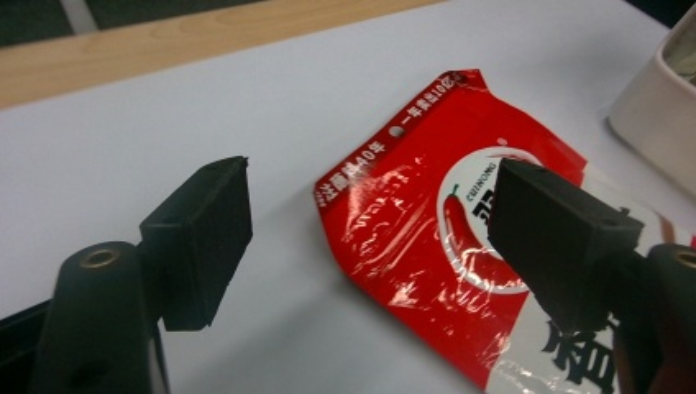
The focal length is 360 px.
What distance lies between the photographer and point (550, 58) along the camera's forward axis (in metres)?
0.282

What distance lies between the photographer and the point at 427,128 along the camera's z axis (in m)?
0.189

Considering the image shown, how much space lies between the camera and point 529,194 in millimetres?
71

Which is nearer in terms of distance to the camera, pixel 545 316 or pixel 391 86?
pixel 545 316

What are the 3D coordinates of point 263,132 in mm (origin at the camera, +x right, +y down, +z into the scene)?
(-43, -34, 186)

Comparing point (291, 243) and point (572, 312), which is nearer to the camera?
point (572, 312)

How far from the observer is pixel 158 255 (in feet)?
0.229

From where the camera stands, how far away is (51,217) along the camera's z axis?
0.141 m

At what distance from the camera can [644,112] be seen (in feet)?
0.692

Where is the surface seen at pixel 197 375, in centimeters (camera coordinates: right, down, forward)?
(-5.1, 6.1, 12.0)

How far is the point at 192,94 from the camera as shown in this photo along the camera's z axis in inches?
7.54

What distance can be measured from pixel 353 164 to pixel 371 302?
0.062 meters

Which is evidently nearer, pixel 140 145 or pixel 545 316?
pixel 545 316

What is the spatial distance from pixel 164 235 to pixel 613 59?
0.370m

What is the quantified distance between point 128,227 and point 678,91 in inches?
11.14

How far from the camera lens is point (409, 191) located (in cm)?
16.4

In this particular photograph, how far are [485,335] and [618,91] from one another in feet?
0.798

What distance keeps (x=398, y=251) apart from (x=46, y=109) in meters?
0.179

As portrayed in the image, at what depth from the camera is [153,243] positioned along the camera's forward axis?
69mm

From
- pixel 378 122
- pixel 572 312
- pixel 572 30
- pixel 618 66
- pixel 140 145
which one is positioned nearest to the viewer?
pixel 572 312

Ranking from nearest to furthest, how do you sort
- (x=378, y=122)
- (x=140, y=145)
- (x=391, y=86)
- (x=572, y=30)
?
(x=140, y=145) < (x=378, y=122) < (x=391, y=86) < (x=572, y=30)

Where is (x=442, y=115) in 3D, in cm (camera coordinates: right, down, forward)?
(5.3, -4.5, 19.7)

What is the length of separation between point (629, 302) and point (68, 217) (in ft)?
0.588
